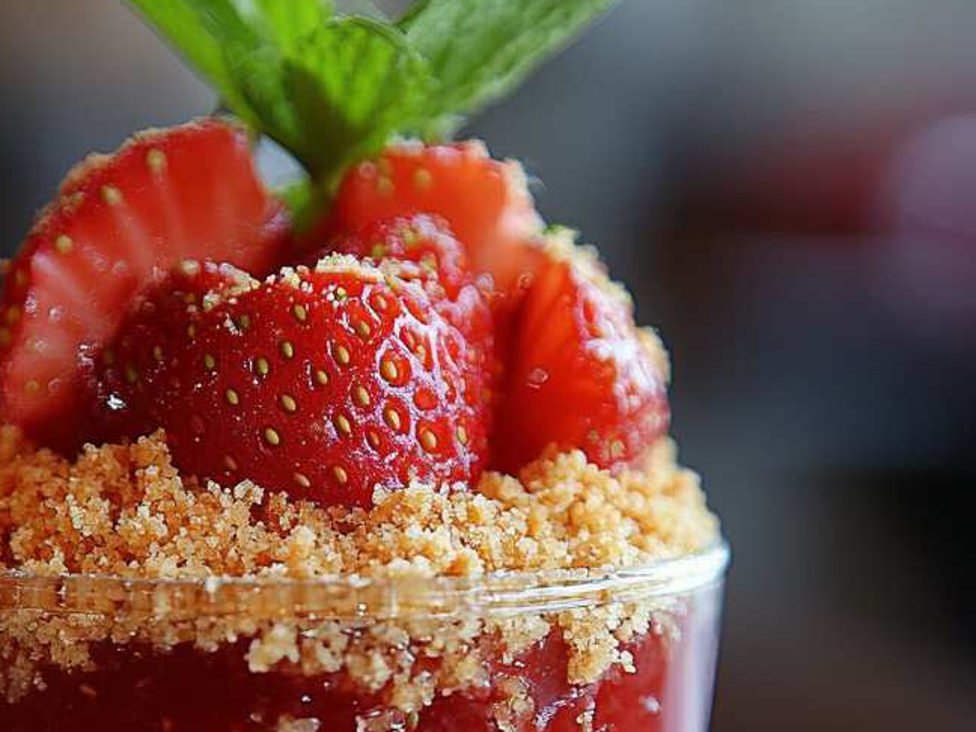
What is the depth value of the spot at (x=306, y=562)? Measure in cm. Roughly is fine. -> I'd estimate 23 centimetres.
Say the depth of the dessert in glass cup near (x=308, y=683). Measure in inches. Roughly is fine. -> Its depth is about 9 inches.
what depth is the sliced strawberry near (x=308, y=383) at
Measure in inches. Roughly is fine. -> Approximately 9 inches.
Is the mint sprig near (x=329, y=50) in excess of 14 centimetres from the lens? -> yes
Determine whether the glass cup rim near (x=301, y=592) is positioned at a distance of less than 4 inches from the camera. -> no
